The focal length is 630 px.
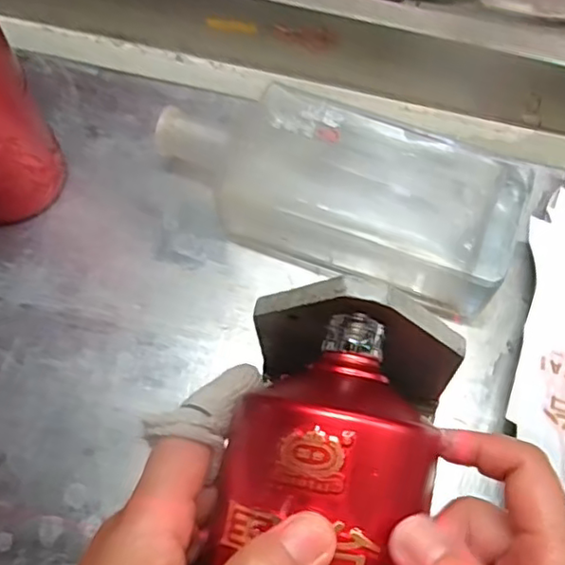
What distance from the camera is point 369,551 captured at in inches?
7.94

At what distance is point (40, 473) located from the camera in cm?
34.8

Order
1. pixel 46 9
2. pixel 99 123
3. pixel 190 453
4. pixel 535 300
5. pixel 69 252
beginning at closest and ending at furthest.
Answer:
pixel 190 453, pixel 535 300, pixel 69 252, pixel 99 123, pixel 46 9

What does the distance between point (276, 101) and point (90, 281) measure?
15.6 centimetres

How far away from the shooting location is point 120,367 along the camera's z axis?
0.37 m

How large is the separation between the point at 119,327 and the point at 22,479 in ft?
0.32

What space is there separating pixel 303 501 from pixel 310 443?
20 mm

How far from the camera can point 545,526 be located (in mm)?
213

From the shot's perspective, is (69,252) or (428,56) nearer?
(69,252)

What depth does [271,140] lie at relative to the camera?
0.38 metres

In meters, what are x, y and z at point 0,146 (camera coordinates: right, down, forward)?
(-0.148, -0.071, 0.360)

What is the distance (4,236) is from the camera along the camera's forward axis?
40.9cm

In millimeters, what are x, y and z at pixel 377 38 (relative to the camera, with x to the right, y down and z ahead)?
(69, -171, 454)

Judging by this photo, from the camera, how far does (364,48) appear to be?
46.1cm

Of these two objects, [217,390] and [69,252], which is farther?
[69,252]

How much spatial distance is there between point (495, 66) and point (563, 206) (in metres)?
0.12

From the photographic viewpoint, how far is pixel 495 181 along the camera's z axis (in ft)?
1.19

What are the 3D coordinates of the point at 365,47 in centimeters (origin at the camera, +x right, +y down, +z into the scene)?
(6.1, -16.6, 46.0)

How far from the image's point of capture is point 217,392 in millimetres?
250

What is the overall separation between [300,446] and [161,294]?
0.672 feet

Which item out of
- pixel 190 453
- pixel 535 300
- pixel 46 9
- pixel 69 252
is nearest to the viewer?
pixel 190 453

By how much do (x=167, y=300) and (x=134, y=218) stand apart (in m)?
0.06

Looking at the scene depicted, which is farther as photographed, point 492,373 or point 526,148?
point 526,148
